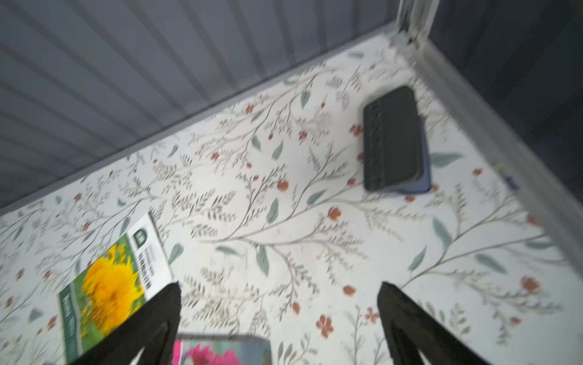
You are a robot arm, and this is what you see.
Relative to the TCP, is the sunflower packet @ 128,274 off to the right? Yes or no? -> no
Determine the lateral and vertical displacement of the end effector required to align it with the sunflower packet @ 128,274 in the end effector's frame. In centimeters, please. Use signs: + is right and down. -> (-21.7, 15.2)
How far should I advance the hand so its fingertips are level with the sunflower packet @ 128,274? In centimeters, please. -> 13.6
